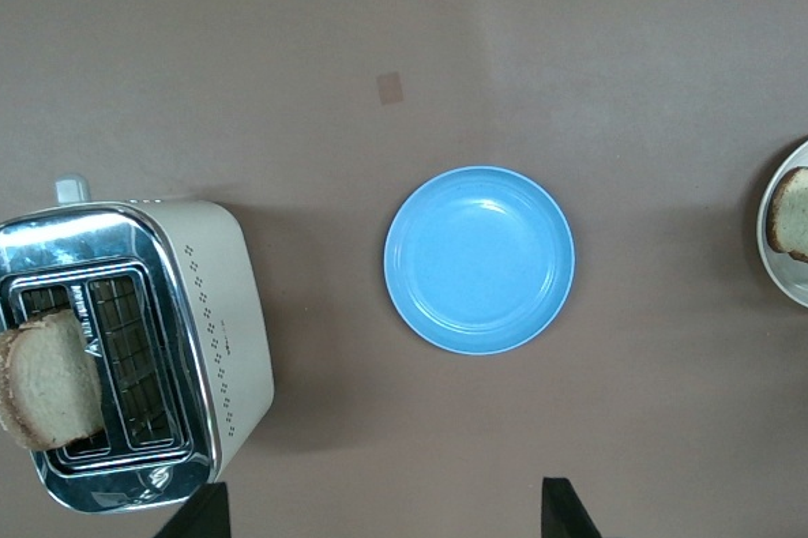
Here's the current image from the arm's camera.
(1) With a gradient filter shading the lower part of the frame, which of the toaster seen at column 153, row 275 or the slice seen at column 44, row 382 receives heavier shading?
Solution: The slice
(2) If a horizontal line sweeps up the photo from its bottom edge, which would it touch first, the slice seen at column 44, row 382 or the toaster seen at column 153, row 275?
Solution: The slice
